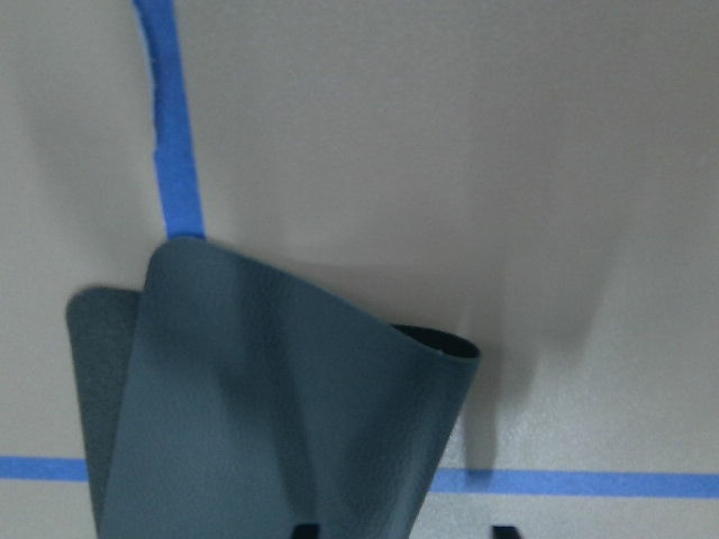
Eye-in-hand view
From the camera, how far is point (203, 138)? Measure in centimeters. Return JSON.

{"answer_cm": 12}

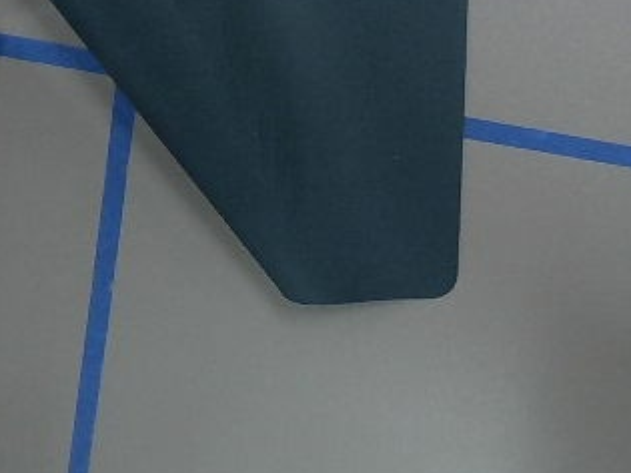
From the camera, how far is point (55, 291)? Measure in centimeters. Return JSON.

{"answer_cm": 45}

